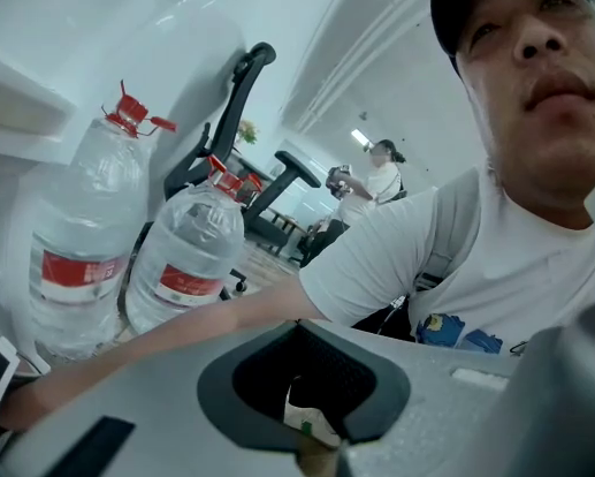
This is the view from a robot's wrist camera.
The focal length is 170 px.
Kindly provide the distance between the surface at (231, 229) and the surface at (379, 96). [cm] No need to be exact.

301 cm.

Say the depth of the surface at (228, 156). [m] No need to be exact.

0.56 m.

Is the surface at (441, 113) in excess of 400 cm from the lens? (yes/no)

No.

